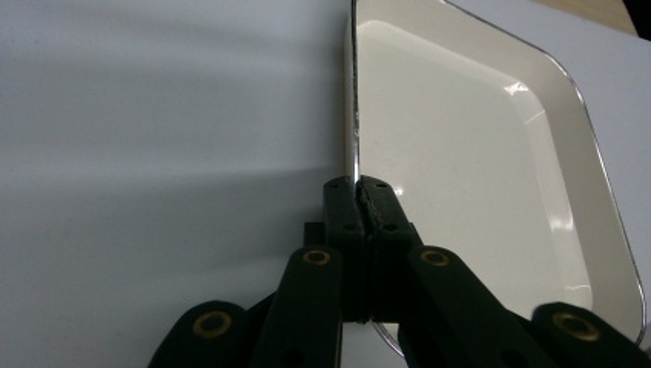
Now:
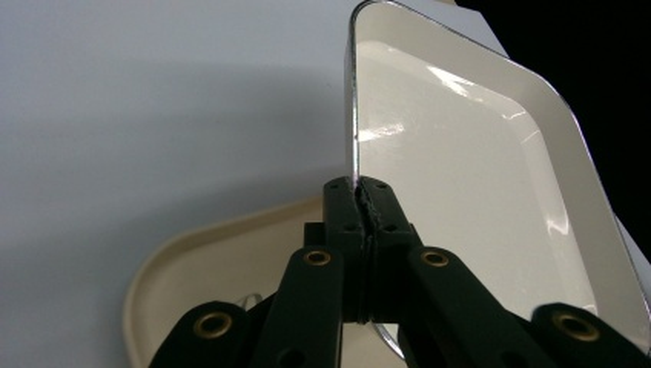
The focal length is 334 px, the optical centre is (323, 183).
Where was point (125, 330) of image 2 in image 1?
out of view
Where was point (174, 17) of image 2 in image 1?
[175, 74]
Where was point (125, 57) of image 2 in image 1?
[31, 179]
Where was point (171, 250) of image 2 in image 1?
out of view
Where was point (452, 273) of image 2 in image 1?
on the gripper
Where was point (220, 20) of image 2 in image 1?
[269, 79]
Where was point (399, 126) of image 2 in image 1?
moved
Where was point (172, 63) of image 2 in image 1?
[141, 187]
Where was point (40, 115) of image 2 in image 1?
out of view
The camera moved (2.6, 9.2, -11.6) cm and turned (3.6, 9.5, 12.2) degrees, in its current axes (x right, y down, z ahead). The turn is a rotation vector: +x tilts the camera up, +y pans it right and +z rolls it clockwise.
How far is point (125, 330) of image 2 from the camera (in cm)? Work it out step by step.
In image 1: out of view, so can't triangulate
Depth ≈ 12.9 cm
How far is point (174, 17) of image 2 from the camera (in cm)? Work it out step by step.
In image 1: (175, 74)
Lens distortion: small
Without the rotation = (175, 74) rotated by (-3.6, -9.5, -12.2) degrees = (86, 129)
Disparity in y = 129 - 17 = 112 px
Pixels from centre = 129 - 183 = -54 px
Depth = (focal length * move down - pixels from centre * move ahead) / disparity = (334 * 9.2 - (-54) * (-11.6)) / 112 = (3072.8 - 626.4) / 112 = 2446.4 / 112 = 21.8 cm
